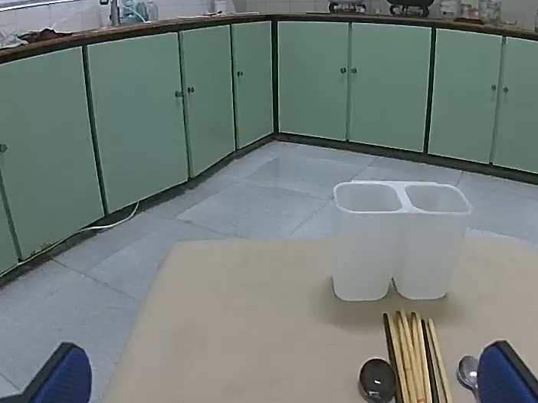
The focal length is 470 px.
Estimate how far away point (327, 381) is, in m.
0.42
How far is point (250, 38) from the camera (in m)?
2.42
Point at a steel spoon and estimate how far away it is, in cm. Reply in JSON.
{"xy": [467, 371], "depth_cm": 41.7}
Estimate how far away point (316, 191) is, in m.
2.14
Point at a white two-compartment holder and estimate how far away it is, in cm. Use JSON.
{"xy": [398, 230], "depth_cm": 48.4}
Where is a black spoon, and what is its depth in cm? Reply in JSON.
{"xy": [378, 381], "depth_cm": 40.7}
